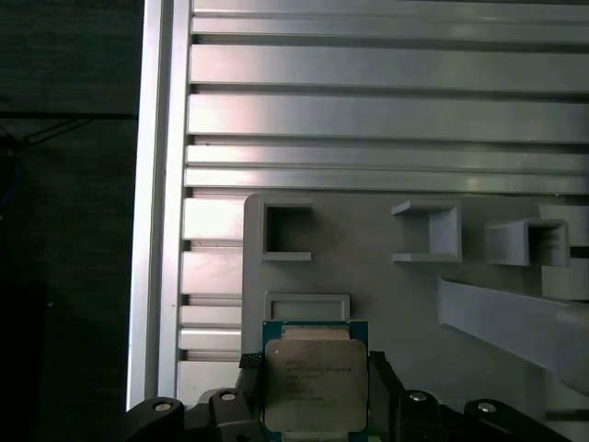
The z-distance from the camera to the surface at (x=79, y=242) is 111.0 cm.
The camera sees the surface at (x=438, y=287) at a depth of 26.2 cm.
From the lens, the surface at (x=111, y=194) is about 112.3 cm away.
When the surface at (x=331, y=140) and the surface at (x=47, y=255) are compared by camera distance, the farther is the surface at (x=47, y=255).
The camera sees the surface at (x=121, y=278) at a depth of 110.0 cm.
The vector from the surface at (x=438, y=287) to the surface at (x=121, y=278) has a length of 104.9 cm.
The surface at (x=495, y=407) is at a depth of 10.7 cm.
